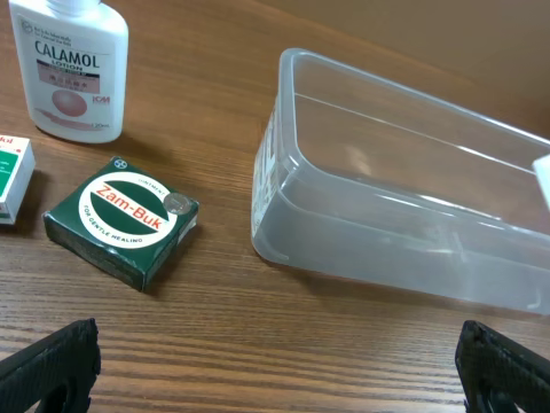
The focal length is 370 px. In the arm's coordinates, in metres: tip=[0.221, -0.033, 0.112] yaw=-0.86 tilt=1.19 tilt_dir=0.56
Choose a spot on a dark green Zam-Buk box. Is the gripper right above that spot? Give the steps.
Dark green Zam-Buk box: pixel (123, 221)
Where the gripper would land: below the image
Offset right in the image ~ -0.058 m
Offset up in the image ~ 0.098 m
Image right, in the arm's axes = (cos(yaw), sin(yaw)) = (cos(-0.86), sin(-0.86)) = (0.652, -0.758)
Image up, in the arm's axes = (-sin(yaw), cos(yaw)) = (0.758, 0.652)
Move = offset right * image right + offset up * image up = -0.058 * (0.652, -0.758) + 0.098 * (0.758, 0.652) = (0.036, 0.108) m
Goal = tip + move = (0.221, -0.033) + (0.036, 0.108) = (0.257, 0.075) m
Distance to move = sqrt(0.036**2 + 0.108**2) = 0.114 m
Lined up (within 0.02 m)? 0.114 >= 0.02, so no
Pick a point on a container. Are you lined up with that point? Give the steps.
Container: pixel (398, 201)
Where the gripper would land: below the image
Offset right in the image ~ 0.081 m
Offset up in the image ~ 0.099 m
Image right, in the arm's axes = (cos(yaw), sin(yaw)) = (cos(-0.86), sin(-0.86)) = (0.652, -0.758)
Image up, in the arm's axes = (-sin(yaw), cos(yaw)) = (0.758, 0.652)
Move = offset right * image right + offset up * image up = 0.081 * (0.652, -0.758) + 0.099 * (0.758, 0.652) = (0.128, 0.003) m
Goal = tip + move = (0.221, -0.033) + (0.128, 0.003) = (0.349, -0.030) m
Distance to move = sqrt(0.128**2 + 0.003**2) = 0.128 m
Lined up (within 0.02 m)? 0.128 >= 0.02, so no
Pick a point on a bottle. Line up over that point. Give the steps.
Bottle: pixel (71, 33)
Where the gripper would land: below the image
Offset right in the image ~ -0.110 m
Offset up in the image ~ 0.173 m
Image right, in the arm's axes = (cos(yaw), sin(yaw)) = (cos(-0.86), sin(-0.86)) = (0.652, -0.758)
Image up, in the arm's axes = (-sin(yaw), cos(yaw)) = (0.758, 0.652)
Move = offset right * image right + offset up * image up = -0.110 * (0.652, -0.758) + 0.173 * (0.758, 0.652) = (0.059, 0.196) m
Goal = tip + move = (0.221, -0.033) + (0.059, 0.196) = (0.280, 0.163) m
Distance to move = sqrt(0.059**2 + 0.196**2) = 0.205 m
Lined up already (within 0.02 m)? 0.205 >= 0.02, so no
